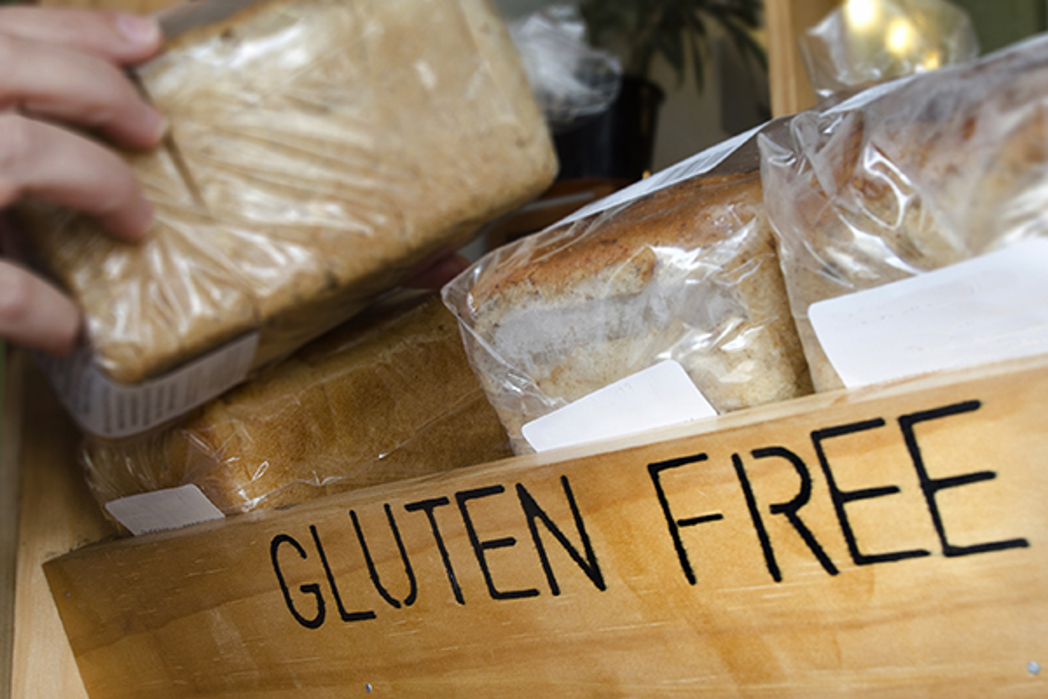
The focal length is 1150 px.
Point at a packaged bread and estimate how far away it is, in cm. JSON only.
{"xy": [322, 418], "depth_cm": 55.6}
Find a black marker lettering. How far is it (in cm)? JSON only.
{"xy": [949, 481], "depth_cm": 36.5}
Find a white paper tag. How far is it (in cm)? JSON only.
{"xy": [145, 395], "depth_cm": 40.9}
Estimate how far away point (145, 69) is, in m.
0.391
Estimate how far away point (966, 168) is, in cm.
37.4
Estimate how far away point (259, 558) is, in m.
0.510
